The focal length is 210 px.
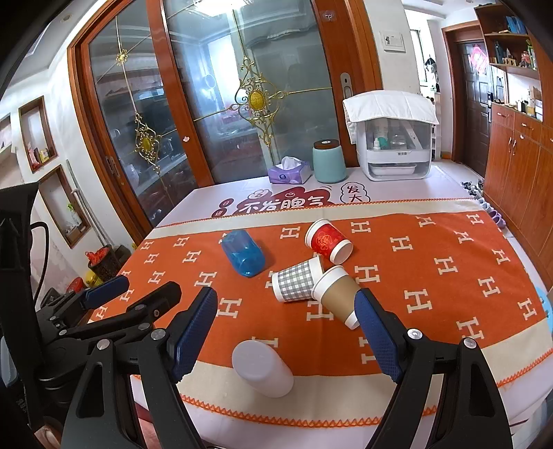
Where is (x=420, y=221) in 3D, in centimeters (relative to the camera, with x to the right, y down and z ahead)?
(34.0, -4.1, 45.9)

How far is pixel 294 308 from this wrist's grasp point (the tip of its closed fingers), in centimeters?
24.9

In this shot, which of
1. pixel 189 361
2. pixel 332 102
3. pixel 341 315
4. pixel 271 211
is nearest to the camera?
pixel 189 361

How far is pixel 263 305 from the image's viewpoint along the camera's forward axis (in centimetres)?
37.9

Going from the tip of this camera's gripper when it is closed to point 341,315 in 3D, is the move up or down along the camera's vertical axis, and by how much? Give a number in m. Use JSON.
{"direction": "down", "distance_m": 0.077}

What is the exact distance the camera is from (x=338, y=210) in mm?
571

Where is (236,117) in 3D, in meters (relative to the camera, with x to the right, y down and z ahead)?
(-0.210, -0.504, 0.775)

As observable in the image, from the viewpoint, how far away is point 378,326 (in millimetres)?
83

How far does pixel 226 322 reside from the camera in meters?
0.362

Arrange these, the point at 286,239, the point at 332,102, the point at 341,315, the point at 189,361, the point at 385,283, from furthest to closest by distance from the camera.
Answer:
the point at 332,102 > the point at 286,239 > the point at 385,283 > the point at 341,315 > the point at 189,361

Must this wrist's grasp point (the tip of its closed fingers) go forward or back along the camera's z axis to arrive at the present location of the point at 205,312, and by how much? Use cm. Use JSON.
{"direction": "back", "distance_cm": 3.6}

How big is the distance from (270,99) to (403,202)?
625 mm

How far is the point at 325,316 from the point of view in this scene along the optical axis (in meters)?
0.336

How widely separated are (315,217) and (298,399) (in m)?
0.442

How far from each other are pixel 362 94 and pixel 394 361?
0.703 meters

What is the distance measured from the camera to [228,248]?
0.458m

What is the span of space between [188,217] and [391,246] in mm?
692

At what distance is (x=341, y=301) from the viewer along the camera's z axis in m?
0.291

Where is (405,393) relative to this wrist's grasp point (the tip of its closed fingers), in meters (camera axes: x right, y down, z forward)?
(0.036, 0.012, -0.084)

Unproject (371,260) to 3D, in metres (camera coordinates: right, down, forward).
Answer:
(0.174, 0.046, 0.407)

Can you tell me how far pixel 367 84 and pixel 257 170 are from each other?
23.72 inches

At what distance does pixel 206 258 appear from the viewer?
1.717ft

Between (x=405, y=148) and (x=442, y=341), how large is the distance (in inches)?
22.89

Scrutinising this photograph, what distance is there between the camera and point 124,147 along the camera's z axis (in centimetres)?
102.0

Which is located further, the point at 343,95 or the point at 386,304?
the point at 343,95

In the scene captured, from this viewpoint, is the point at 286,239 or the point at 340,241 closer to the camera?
the point at 340,241
